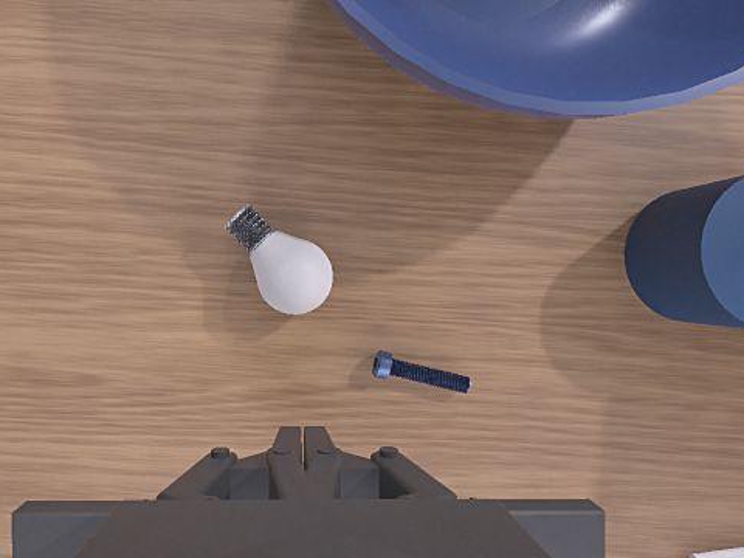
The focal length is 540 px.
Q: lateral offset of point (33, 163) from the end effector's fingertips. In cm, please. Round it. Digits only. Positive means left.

9

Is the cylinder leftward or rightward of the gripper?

right

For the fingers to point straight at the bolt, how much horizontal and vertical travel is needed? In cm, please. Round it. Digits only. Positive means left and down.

[-4, -2]

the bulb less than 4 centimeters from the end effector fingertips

No

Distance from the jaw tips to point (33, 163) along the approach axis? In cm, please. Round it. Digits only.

2

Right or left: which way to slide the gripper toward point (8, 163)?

left

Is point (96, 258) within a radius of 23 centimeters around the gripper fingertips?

Yes

